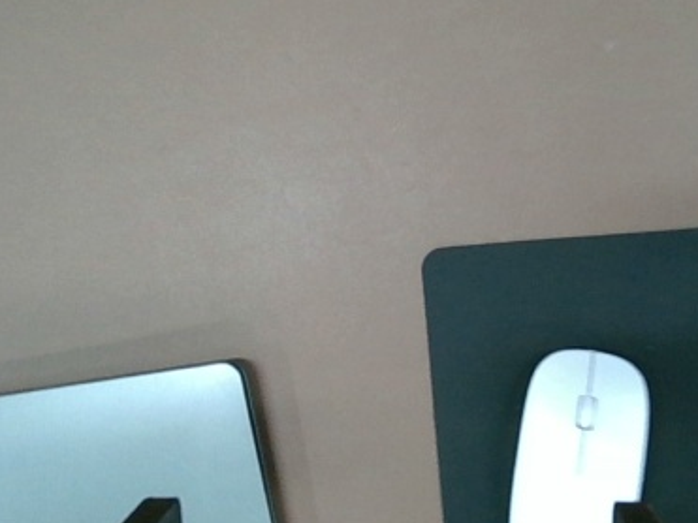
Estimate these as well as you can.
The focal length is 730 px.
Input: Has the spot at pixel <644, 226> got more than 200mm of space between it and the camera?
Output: Yes
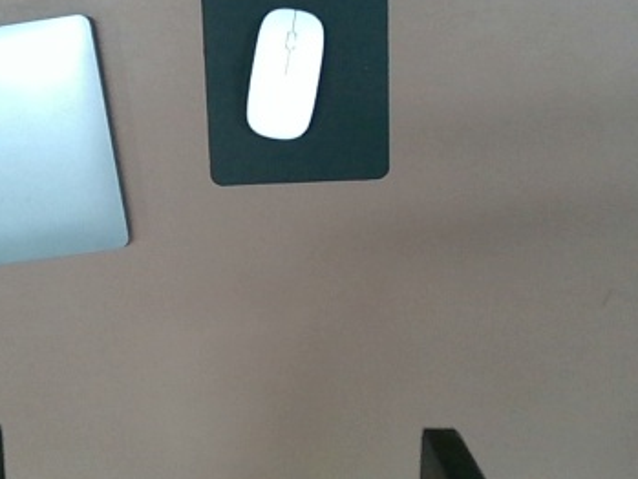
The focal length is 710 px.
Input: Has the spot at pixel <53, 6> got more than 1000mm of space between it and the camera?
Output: No
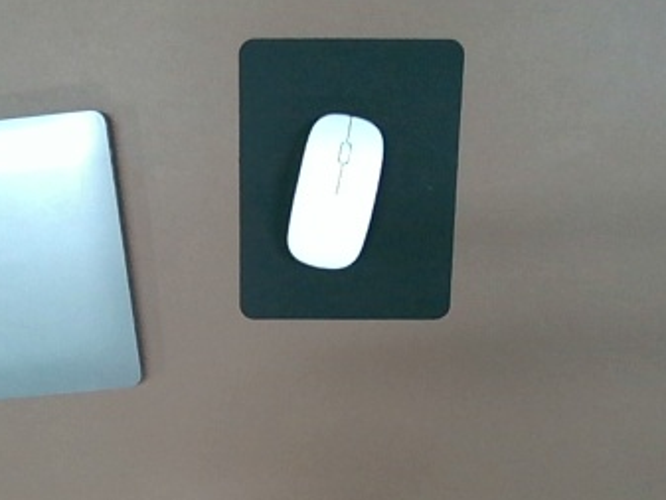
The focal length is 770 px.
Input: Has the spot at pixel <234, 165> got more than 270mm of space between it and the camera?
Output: Yes
